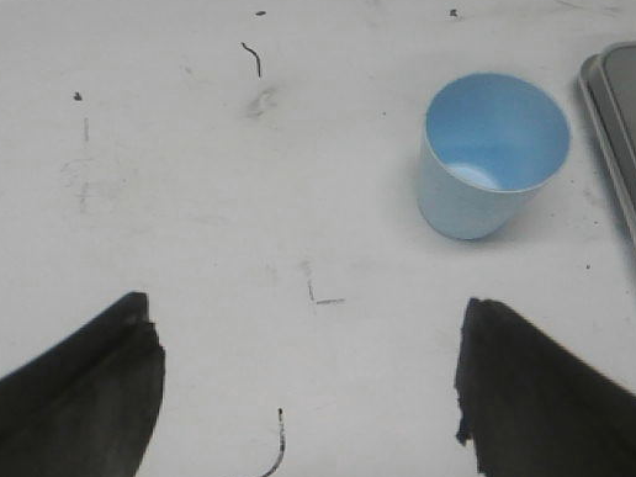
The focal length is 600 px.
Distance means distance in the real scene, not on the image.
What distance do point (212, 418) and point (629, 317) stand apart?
243 millimetres

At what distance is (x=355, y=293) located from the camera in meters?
0.36

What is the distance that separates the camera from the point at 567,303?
1.178 feet

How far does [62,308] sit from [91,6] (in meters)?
0.24

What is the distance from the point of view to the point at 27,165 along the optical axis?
39.4cm

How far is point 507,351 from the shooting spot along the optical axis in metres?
0.10

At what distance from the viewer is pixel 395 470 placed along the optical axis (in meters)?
0.32

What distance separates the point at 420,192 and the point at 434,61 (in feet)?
0.40

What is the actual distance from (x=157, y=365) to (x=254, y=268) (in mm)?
255

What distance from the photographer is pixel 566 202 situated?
1.271 feet

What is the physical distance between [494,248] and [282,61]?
7.80 inches

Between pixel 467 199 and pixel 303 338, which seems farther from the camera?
pixel 303 338

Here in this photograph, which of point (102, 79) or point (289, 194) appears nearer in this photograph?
point (289, 194)

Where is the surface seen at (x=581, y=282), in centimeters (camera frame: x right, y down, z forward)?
(15.7, 2.6, 36.4)

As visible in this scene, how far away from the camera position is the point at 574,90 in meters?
0.42

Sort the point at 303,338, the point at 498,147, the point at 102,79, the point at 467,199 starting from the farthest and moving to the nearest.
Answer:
the point at 102,79, the point at 498,147, the point at 303,338, the point at 467,199

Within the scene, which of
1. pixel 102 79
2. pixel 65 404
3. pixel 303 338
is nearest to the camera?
pixel 65 404

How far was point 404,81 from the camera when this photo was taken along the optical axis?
0.42 meters

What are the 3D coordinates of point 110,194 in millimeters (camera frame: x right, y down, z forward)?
(-132, -28, 386)

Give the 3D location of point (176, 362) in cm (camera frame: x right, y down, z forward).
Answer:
(-7.9, 6.9, 34.3)

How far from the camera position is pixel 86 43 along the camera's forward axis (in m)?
0.44

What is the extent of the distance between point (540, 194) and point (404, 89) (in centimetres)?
11.7

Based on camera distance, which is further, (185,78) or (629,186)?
(185,78)
